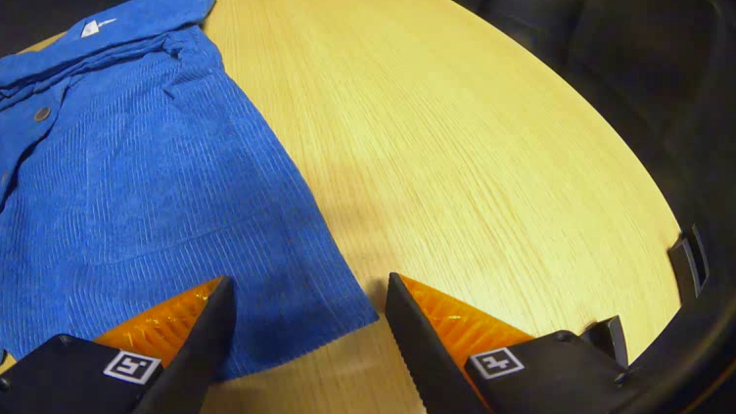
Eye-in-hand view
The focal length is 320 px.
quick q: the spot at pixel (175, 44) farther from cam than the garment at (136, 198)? yes
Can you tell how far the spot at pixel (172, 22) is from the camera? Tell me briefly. Somewhere near 24.4 cm.
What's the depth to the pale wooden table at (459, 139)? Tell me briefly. Close to 21.4 cm.
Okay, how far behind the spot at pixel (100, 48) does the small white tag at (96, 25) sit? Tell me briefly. 8.1 cm.
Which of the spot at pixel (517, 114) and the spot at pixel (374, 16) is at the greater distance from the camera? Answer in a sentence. That's the spot at pixel (374, 16).
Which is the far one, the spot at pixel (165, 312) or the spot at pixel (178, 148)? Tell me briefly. Probably the spot at pixel (178, 148).
